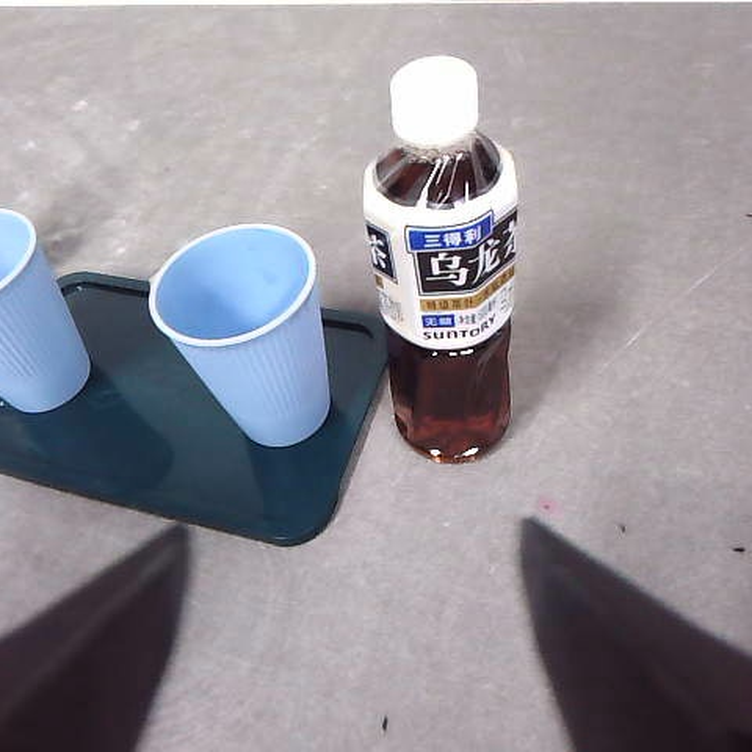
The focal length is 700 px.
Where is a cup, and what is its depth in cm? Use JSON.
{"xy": [235, 304], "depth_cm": 38.8}
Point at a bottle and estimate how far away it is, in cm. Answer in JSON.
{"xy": [441, 191], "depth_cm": 25.4}
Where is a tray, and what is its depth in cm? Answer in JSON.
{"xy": [144, 442], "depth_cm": 42.2}
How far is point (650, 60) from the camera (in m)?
0.589
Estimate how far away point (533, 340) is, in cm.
43.1
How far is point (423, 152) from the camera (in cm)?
25.0
